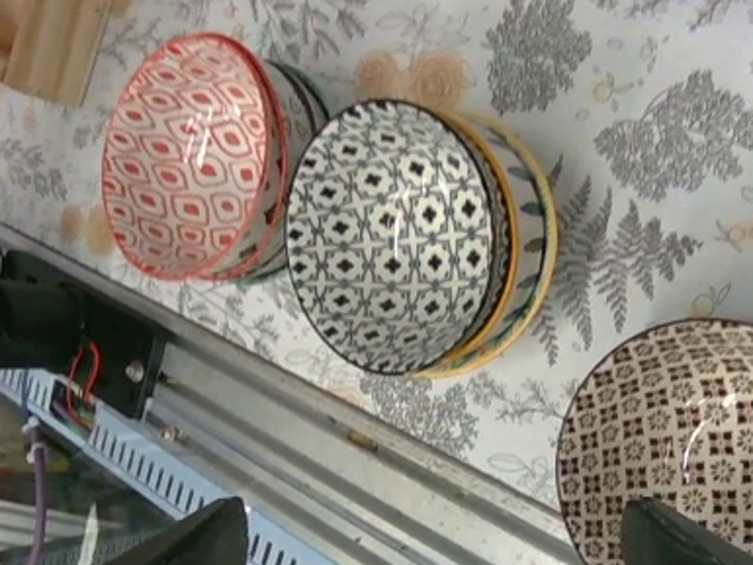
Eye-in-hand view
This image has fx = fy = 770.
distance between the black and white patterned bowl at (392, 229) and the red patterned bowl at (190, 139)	0.133 metres
